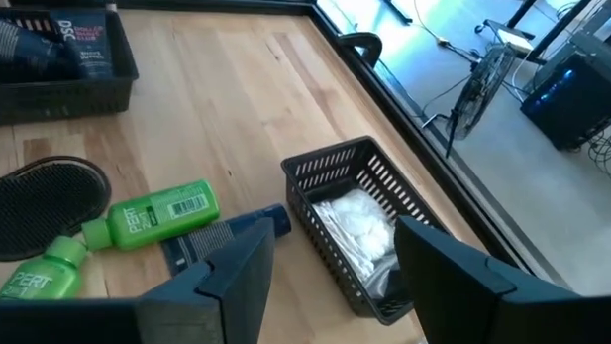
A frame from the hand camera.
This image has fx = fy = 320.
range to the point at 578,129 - 2.14 metres
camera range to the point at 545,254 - 1.59 metres
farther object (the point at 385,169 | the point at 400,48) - the point at 400,48
